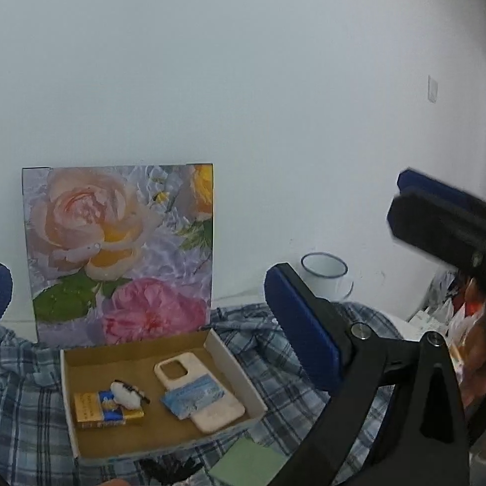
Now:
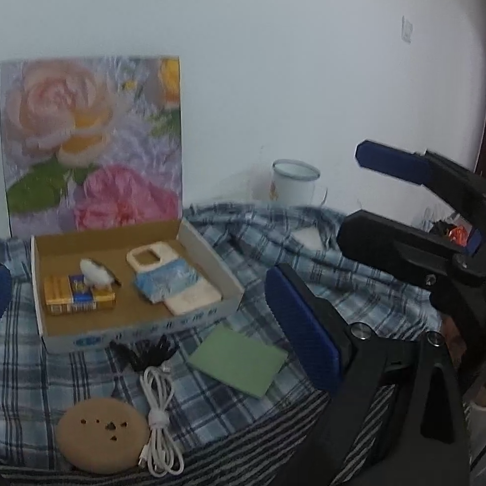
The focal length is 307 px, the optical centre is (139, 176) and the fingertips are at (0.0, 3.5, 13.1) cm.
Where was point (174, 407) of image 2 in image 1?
out of view
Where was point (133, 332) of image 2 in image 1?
[161, 452]
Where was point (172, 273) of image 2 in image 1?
[199, 393]
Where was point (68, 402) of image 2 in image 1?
out of view
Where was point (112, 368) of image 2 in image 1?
[139, 479]
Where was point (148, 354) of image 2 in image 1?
[175, 473]
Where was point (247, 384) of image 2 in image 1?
out of view
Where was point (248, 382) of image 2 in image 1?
out of view
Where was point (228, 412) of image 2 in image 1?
out of view
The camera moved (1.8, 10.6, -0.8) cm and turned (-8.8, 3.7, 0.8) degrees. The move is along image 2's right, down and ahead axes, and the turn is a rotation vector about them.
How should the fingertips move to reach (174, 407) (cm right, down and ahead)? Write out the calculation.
Same point in image 1: out of view, so can't triangulate
Estimated depth ≈ 23.3 cm
Right of the camera ≈ 3.4 cm
Down from the camera ≈ 22.4 cm
Offset = (right, down, depth) - fingertips = (3.4, 22.4, 23.3) - (0.0, 3.5, 13.1) = (3.4, 18.9, 10.2) cm
If I closed now, would that point be between the fingertips? no
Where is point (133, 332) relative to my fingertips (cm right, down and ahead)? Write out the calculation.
Same point in image 1: (161, 452)
Lens distortion: too large to triangulate
Estimated depth ≈ 29.6 cm
Right of the camera ≈ -0.6 cm
Down from the camera ≈ 16.6 cm
Offset = (right, down, depth) - fingertips = (-0.6, 16.6, 29.6) - (0.0, 3.5, 13.1) = (-0.6, 13.1, 16.5) cm
If I closed now, would that point be between the fingertips? no
